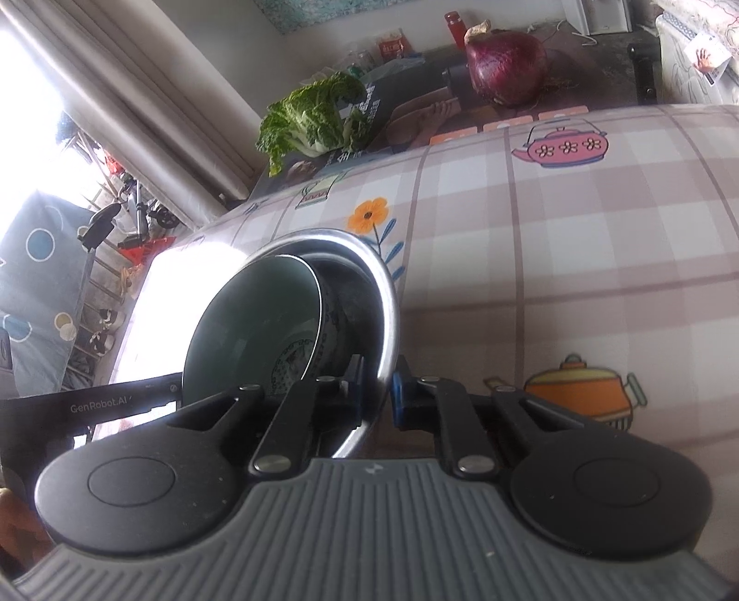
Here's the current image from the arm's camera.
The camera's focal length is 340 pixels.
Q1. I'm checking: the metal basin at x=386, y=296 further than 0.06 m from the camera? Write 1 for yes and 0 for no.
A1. 1

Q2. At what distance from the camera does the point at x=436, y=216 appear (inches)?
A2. approximately 9.2 in

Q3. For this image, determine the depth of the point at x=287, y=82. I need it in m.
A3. approximately 1.551 m

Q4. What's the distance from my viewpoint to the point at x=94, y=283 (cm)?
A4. approximately 177.8 cm

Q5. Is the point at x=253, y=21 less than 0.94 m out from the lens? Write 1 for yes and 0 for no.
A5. 0

